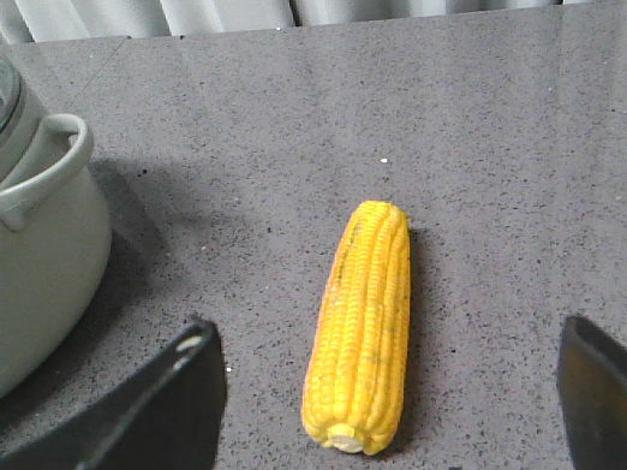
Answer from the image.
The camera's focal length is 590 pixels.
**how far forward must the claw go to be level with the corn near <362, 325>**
6.4 in.

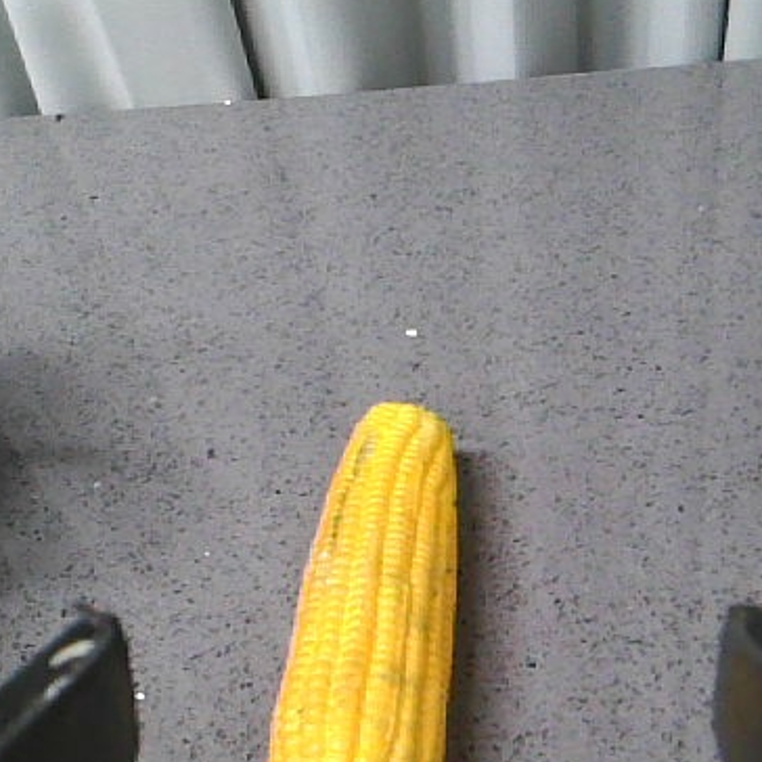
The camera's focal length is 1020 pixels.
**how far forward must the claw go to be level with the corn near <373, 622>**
6.3 in.

